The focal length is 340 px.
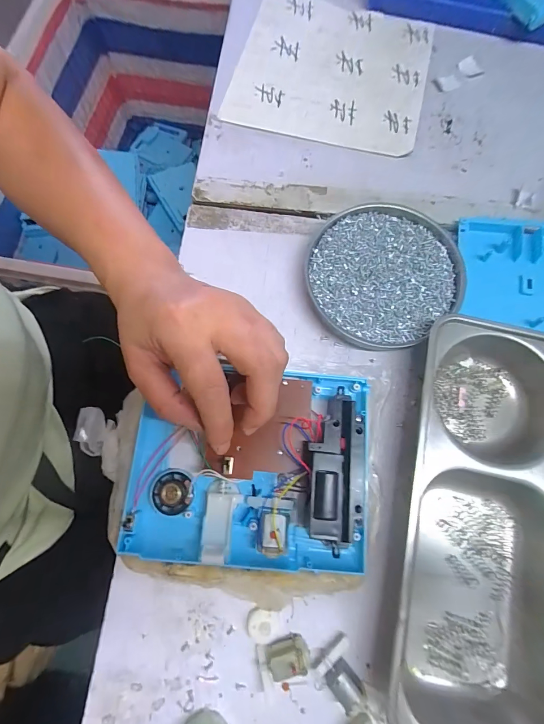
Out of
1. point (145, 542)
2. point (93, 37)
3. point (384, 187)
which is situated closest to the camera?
point (145, 542)

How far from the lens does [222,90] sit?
37.6 centimetres

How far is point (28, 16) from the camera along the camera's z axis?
2.826 feet

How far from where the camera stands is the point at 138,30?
2.982ft

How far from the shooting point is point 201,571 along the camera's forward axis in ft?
0.724

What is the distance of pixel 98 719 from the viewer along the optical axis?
9.10 inches

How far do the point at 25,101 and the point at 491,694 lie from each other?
52.7cm

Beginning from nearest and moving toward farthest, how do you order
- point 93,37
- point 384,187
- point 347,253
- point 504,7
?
point 347,253
point 384,187
point 504,7
point 93,37

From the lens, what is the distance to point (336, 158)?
0.354 m

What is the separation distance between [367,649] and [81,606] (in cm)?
28.4

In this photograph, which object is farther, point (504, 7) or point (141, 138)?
point (141, 138)

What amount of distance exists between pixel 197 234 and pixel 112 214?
9.2 centimetres

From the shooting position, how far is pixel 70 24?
893 millimetres

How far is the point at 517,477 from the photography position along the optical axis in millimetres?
244

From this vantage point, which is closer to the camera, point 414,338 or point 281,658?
point 281,658

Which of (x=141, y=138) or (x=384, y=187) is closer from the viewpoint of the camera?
(x=384, y=187)

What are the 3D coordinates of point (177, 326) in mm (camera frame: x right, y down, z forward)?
(-51, -19, 183)

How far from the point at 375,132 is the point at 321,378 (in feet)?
0.942

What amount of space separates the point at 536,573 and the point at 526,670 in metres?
0.062

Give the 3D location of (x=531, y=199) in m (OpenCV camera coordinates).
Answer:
(0.256, -0.161, 0.336)

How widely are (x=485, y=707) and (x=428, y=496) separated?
133 mm

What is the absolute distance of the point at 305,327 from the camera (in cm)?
31.4

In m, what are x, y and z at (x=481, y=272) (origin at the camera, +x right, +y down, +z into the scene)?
(0.192, -0.082, 0.312)
